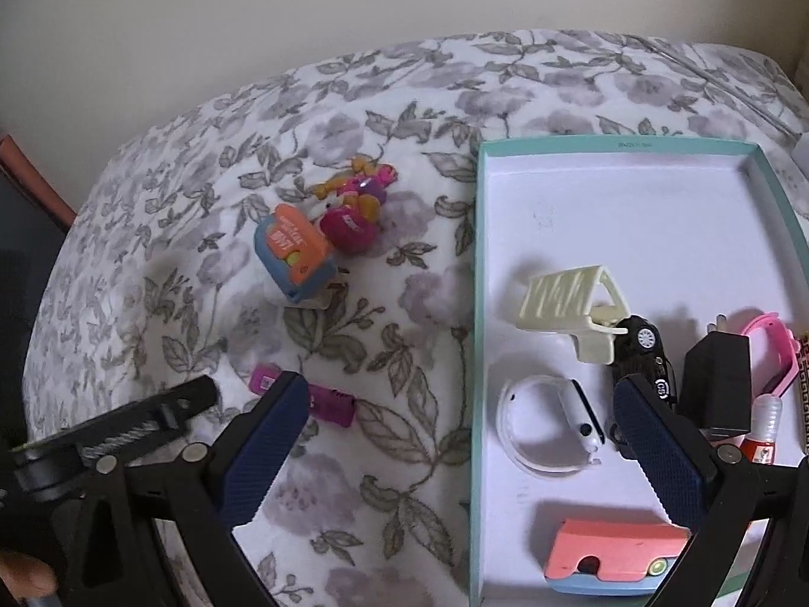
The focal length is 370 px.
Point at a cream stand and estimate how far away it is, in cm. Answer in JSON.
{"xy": [569, 303], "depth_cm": 16.1}
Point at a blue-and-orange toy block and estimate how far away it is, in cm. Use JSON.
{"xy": [295, 256], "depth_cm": 20.9}
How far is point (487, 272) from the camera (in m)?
0.23
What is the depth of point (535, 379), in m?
0.18
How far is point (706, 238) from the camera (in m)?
0.21
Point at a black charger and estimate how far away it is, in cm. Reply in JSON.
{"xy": [718, 384], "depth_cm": 13.5}
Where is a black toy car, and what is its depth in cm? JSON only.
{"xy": [640, 354], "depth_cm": 16.1}
